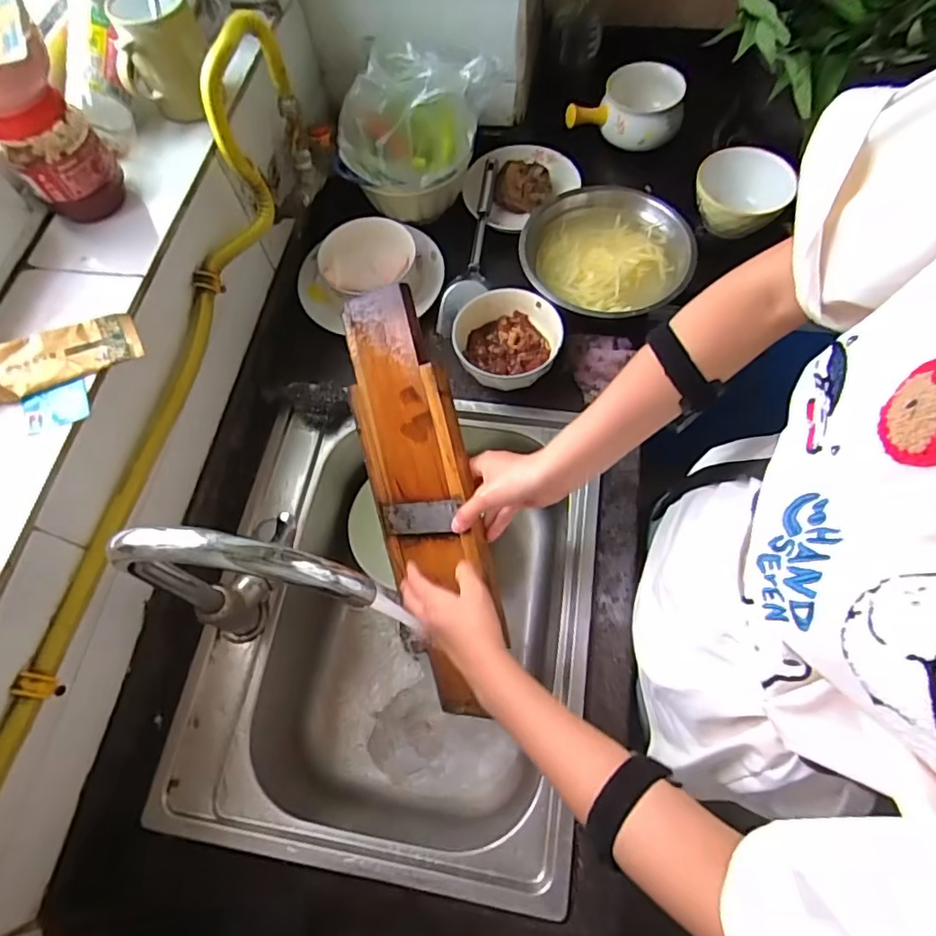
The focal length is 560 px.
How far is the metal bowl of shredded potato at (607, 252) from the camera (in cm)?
78.7
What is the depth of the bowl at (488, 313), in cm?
74.8
